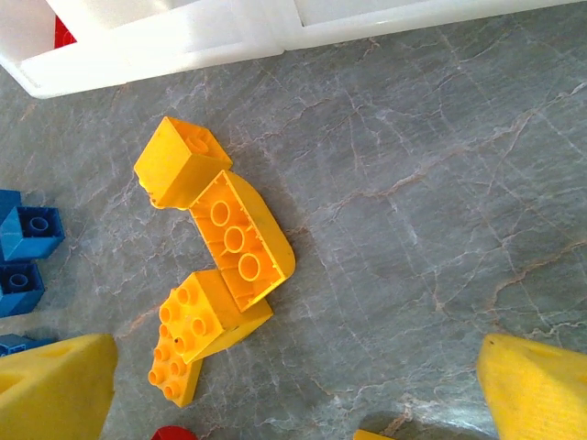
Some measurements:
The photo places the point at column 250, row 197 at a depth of 180mm.
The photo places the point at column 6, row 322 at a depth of 368mm.
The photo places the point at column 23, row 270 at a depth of 326mm.
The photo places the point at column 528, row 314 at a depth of 128mm.
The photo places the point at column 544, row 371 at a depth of 70mm.
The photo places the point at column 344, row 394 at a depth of 165mm.
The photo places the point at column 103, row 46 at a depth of 200mm.
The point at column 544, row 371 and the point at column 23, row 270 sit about 395mm from each other.
